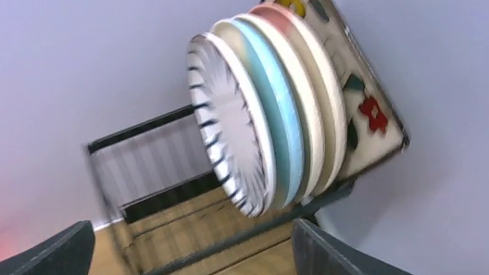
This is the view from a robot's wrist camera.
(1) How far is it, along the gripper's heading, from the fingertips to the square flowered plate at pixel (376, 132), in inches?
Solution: 5.6 in forward.
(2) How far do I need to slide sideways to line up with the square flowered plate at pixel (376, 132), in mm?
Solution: Close to 149 mm to the right.
